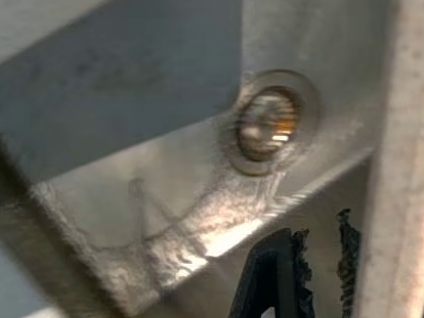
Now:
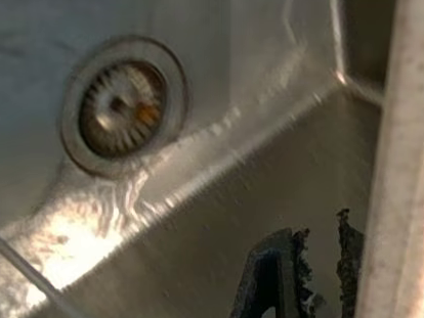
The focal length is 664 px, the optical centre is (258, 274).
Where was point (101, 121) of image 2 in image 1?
[251, 132]
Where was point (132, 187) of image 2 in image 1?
[272, 182]
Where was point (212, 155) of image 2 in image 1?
[337, 158]
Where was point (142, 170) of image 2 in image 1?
[281, 169]
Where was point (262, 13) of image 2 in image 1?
[382, 45]
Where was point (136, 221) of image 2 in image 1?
[274, 208]
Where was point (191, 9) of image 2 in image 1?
[324, 46]
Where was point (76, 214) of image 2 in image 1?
[230, 202]
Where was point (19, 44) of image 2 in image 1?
[196, 79]
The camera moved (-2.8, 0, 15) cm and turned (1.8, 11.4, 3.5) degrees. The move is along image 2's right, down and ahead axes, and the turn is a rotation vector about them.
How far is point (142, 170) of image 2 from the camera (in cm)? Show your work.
Same point in image 1: (281, 169)
Lens distortion: small
Without the rotation = (281, 169) rotated by (-1.8, -11.4, -3.5) degrees = (142, 192)
Shift in y = 192 - 170 = 22 px
Pixels from centre = 192 - 274 = -82 px
Depth = (focal length × move down - pixels from centre × move ahead) / shift = (664 × 0 - (-82) × 15) / 22 = (0 - (-1230)) / 22 = 1230 / 22 = 55.9 cm
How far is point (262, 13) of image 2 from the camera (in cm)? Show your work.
Same point in image 1: (382, 45)
Lens distortion: small
Without the rotation = (382, 45) rotated by (-1.8, -11.4, -3.5) degrees = (235, 68)
Shift in y = 68 - 13 = 55 px
Pixels from centre = 68 - 274 = -206 px
Depth = (focal length × move down - pixels from centre × move ahead) / shift = (664 × 0 - (-206) × 15) / 55 = (0 - (-3090)) / 55 = 3090 / 55 = 56.2 cm
